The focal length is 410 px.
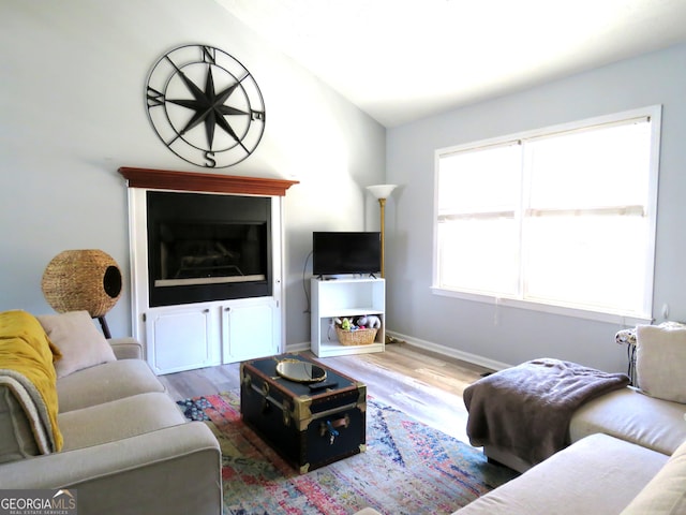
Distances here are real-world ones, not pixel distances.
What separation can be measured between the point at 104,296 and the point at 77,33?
2.11 metres

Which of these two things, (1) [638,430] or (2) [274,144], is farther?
(2) [274,144]

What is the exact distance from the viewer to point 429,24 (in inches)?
126

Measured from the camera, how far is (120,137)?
11.5ft

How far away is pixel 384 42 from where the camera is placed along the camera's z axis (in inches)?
140

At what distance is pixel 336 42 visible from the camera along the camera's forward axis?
3.77 metres

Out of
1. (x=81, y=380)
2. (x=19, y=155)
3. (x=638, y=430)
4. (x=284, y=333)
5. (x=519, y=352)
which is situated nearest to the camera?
(x=638, y=430)

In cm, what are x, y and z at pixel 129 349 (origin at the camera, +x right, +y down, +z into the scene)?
(-150, 64, 290)

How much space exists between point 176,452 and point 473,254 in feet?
11.2

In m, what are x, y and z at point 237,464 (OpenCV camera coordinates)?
(-0.59, 1.15, 2.30)

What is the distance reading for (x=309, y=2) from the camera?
3.33 meters

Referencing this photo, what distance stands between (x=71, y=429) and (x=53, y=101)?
107 inches

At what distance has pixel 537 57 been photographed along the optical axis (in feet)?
10.4

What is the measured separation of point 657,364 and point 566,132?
1979 millimetres

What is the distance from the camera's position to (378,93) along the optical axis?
438cm

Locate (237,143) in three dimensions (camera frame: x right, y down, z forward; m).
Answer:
(-1.03, -1.12, 4.05)

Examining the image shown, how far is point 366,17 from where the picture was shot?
10.9 feet

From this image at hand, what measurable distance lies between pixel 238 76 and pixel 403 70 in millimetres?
1589

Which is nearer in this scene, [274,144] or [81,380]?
[81,380]

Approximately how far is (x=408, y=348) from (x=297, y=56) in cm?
332

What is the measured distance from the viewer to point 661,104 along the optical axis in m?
2.82

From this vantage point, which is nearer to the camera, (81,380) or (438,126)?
(81,380)

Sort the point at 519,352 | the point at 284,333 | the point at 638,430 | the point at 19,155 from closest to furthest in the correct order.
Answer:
the point at 638,430, the point at 19,155, the point at 519,352, the point at 284,333
